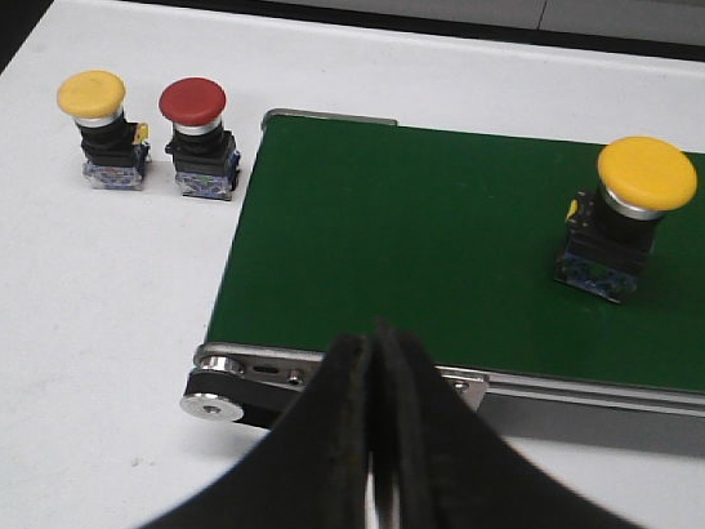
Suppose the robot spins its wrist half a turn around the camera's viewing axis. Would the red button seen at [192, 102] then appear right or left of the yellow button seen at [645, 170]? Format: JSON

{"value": "right"}

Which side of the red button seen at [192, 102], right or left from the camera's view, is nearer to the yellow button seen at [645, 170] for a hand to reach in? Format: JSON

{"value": "right"}

